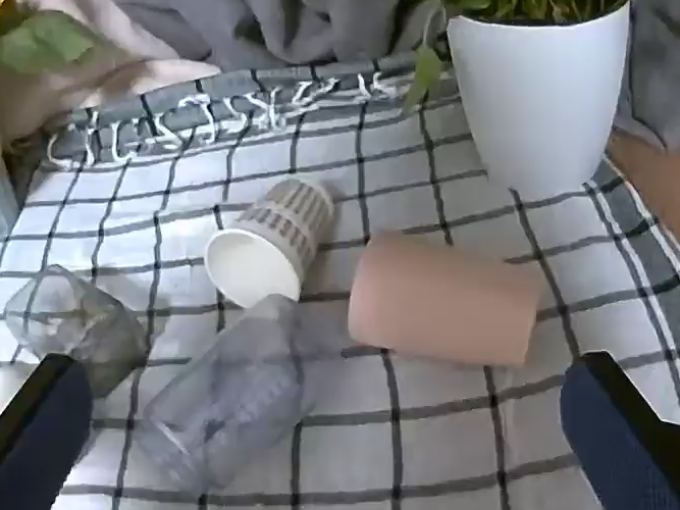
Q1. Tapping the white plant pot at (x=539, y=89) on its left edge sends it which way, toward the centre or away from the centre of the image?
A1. Away from the centre

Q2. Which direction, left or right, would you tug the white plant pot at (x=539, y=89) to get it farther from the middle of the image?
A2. Right

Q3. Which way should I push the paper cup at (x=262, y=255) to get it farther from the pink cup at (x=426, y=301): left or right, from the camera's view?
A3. Left

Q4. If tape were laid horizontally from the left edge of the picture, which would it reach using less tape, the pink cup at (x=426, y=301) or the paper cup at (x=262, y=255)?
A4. The paper cup

